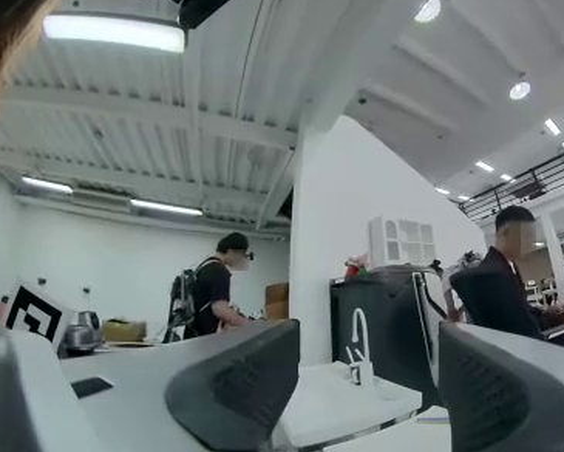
### I want to know how far pixel x=314, y=76 is from the camera. In m, please. Answer in JSON.
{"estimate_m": 1.82}

### In this picture, how far from the camera is pixel x=169, y=85, in m? Answer in JSON.
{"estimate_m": 2.11}

### Who's closer to the camera, pixel x=448, y=99 or pixel x=496, y=67? Answer in JSON.
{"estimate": "pixel x=496, y=67"}

### From where this photo was taken, how far away is pixel x=405, y=197, in m? Answer in JSON.
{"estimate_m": 3.34}

### Guess how far pixel x=308, y=251 is from the lens. In m, please. Answer in JSON.
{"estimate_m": 1.80}

### More than 0.7 m between the camera and pixel x=303, y=322? Answer in JSON.
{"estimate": true}

### How far are pixel x=405, y=197 and pixel x=496, y=67 from each other, in m? Answer in JSON.
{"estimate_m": 4.68}

